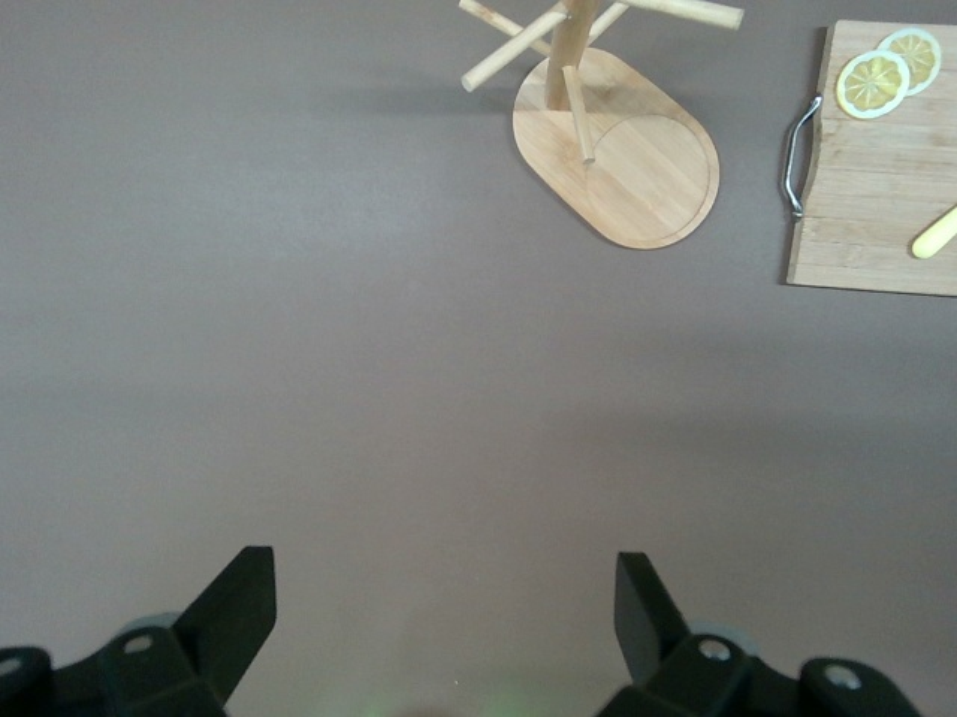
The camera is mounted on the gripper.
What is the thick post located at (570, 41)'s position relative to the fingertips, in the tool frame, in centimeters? Right: 6.9cm, up: 26.1cm, forward: 24.9cm.
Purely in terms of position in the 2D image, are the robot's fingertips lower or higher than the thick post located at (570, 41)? Lower.
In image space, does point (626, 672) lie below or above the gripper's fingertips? Below.
